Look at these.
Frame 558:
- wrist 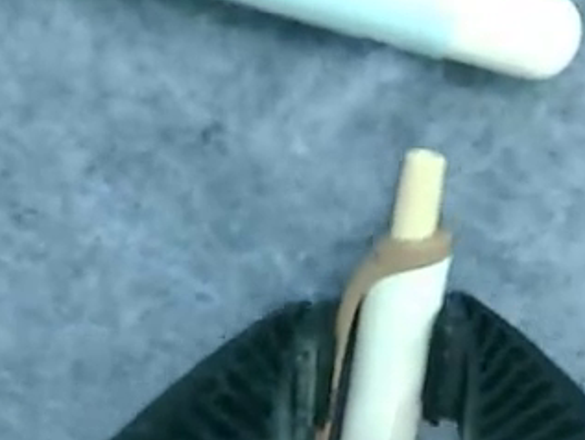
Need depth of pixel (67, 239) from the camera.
12.2 cm
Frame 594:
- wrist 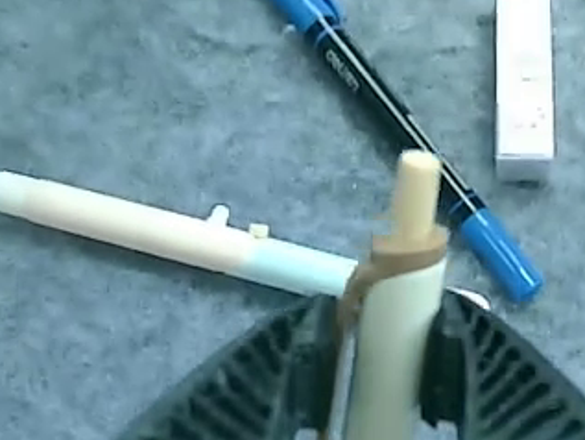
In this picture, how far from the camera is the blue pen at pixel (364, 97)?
23.3 cm
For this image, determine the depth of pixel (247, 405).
10.4 cm
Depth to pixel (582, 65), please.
23.2 cm
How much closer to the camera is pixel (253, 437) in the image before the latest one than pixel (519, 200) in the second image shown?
12.4 cm
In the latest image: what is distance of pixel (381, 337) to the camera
12.0 cm
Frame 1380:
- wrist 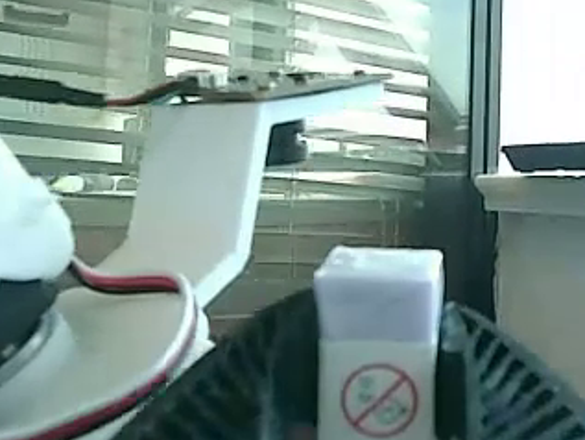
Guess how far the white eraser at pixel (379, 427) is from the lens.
11.8 cm
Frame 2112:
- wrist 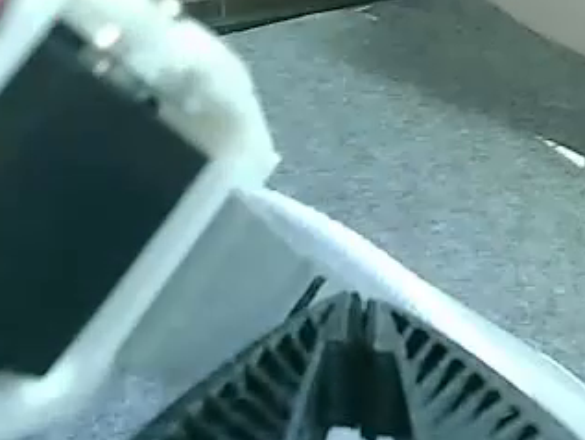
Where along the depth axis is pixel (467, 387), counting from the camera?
10.7 cm
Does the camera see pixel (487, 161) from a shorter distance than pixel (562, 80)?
yes
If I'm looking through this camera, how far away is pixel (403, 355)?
11.5 cm
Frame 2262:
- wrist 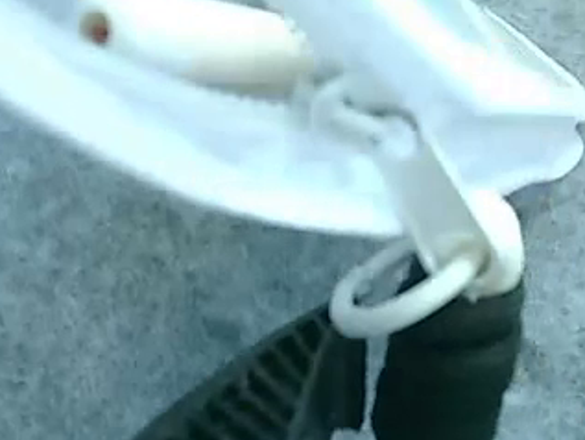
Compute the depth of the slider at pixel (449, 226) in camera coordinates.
9.1 cm
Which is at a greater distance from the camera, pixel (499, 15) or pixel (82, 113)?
pixel (499, 15)
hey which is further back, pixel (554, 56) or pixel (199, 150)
pixel (554, 56)
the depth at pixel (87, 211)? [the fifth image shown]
24.6 cm
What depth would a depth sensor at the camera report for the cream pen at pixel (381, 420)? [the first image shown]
11.3 cm
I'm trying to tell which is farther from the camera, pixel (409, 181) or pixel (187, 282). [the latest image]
pixel (187, 282)
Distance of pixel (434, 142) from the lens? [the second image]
22.9 cm
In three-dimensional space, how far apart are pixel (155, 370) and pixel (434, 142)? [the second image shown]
9.5 cm
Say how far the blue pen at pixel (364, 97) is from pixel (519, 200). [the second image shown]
5.2 cm
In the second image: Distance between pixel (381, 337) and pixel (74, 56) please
17.4 cm
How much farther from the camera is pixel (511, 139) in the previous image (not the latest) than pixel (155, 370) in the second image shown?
29.5 cm
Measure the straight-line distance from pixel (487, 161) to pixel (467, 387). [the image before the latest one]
41.0 cm
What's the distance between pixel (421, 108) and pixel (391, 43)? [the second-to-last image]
10.3 cm
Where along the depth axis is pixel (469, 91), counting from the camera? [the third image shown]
72.3 cm
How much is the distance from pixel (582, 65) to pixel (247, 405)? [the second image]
16.9 cm
